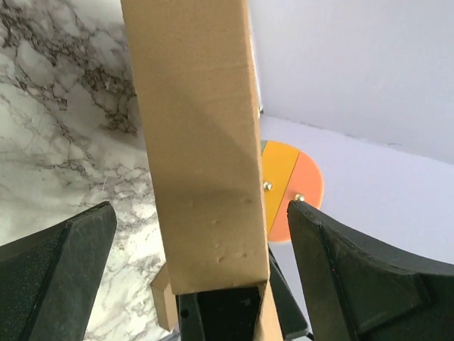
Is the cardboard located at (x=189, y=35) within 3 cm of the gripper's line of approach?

No.

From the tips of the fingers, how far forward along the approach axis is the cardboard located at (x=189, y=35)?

Approx. 0.06 m.

